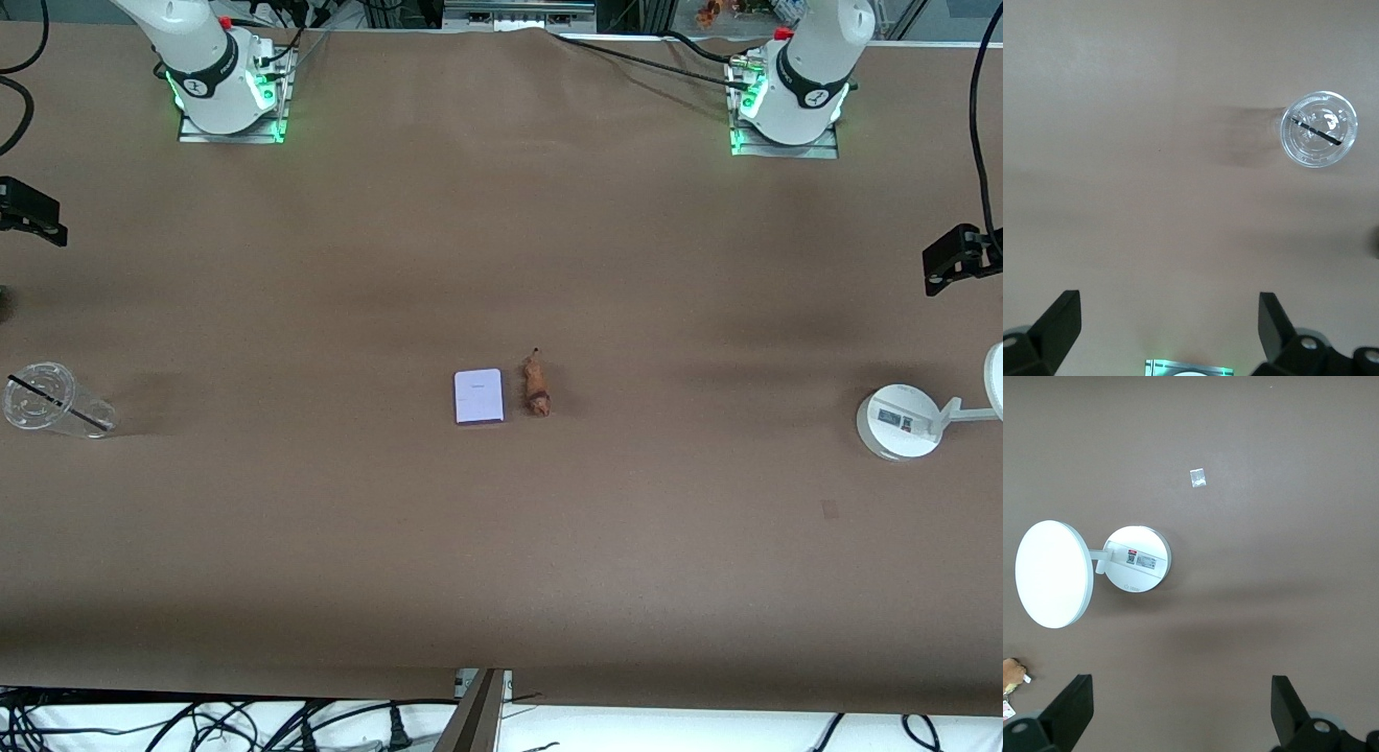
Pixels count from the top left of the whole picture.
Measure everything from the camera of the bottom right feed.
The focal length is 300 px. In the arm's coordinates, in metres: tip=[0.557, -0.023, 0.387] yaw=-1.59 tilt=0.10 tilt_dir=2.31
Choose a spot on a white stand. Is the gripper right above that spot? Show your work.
White stand: at (1133, 558)
Where the gripper would land: (1212, 566)
Offset right in the picture ≈ -0.137 m
Offset up in the picture ≈ 0.020 m
Picture right, in the arm's axes = (cos(yaw), sin(yaw)) = (cos(-1.59), sin(-1.59)) = (-0.019, -1.000)
Picture up, in the arm's axes = (-sin(yaw), cos(yaw)) = (1.000, -0.019)
Move = offset right × picture right + offset up × picture up = -0.137 × (-0.019, -1.000) + 0.020 × (1.000, -0.019) = (0.023, 0.137) m
New position = tip + move = (0.557, -0.023) + (0.023, 0.137) = (0.580, 0.114) m
Length of the move = √(0.023² + 0.137²) = 0.139 m
Lined up (within 0.02 m)? 0.139 ≥ 0.02, so no
